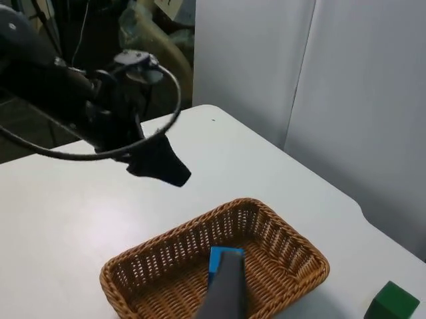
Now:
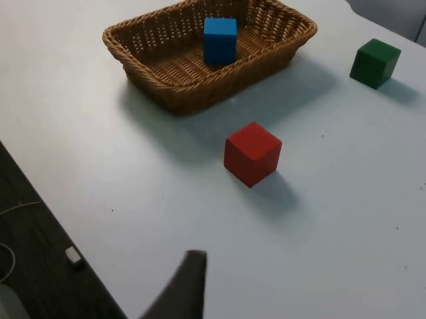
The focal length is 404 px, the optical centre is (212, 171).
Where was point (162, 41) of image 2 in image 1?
[164, 263]
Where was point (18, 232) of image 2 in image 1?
out of view
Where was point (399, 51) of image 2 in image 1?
[418, 302]
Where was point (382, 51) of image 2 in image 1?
[399, 303]
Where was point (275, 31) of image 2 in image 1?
[283, 254]
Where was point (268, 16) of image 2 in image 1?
[277, 236]
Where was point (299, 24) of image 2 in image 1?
[310, 257]
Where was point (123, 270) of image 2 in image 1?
out of view
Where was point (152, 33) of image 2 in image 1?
[155, 258]
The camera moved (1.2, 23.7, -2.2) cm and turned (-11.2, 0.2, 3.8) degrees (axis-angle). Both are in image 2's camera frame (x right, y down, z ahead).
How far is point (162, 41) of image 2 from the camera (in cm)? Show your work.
In image 1: (164, 263)
Lens distortion: small
Corrected for the turn = (164, 263) rotated by (11.2, -0.2, -3.8) degrees = (167, 185)
Parallax in y = 185 - 41 = 144 px
Pixels from centre = 185 - 171 = 14 px
Depth = (focal length × move down - pixels from centre × move ahead) / parallax = (404 × 23.7 - 14 × (-2.2)) / 144 = (9574.8 - (-30.8)) / 144 = 9605.6 / 144 = 66.7 cm
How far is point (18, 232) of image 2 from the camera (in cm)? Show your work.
In image 1: out of view, so can't triangulate
Depth ≈ 135.6 cm
